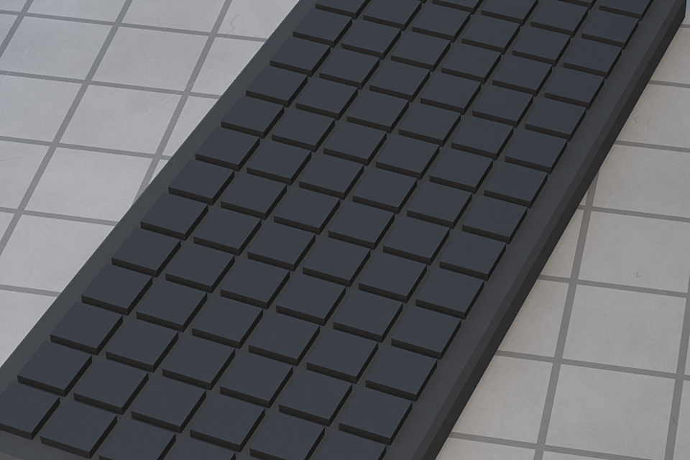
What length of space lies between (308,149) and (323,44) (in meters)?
0.06

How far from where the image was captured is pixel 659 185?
2.316ft

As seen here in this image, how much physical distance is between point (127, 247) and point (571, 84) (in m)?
0.17

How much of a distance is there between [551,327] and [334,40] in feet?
0.49

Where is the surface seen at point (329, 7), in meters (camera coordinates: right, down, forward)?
(-0.006, -0.080, 0.761)

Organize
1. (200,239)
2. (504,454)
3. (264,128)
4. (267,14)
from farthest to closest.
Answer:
(267,14)
(264,128)
(200,239)
(504,454)

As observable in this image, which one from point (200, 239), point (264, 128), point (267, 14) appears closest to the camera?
point (200, 239)

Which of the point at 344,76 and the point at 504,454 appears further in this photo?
the point at 344,76

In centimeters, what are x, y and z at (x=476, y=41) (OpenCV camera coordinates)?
(4.6, -6.6, 74.3)

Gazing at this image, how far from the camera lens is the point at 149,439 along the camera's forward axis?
597mm

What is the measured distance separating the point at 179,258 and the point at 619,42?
186 mm

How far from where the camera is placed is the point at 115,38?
0.78 meters

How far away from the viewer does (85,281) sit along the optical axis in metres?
0.65

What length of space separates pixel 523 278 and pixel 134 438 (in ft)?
0.44

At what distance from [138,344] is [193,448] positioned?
0.05 meters

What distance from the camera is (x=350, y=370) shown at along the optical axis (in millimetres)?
617

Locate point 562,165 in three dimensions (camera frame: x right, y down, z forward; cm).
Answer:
(7.1, -2.1, 69.3)

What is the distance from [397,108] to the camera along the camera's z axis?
0.71 metres

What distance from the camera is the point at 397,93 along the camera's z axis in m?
0.72

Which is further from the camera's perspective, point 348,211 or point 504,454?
point 348,211

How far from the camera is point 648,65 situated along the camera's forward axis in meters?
0.74

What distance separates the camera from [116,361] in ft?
2.05
